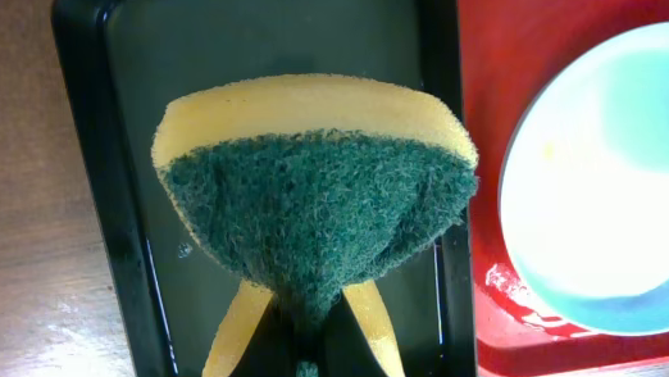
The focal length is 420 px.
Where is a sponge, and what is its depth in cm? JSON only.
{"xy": [315, 166], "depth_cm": 6.7}
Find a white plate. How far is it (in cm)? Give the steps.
Location: (611, 182)
Edge pixels: (610, 39), (610, 331)
Apparent size = 331 - 39 = 292 px
Actual size ≈ 18.4 cm
Depth = focal length × actual size / apparent size = 420 × 18.4 / 292 = 26.5 cm
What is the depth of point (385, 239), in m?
0.08
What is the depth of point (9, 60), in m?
0.23
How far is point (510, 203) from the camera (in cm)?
25.4
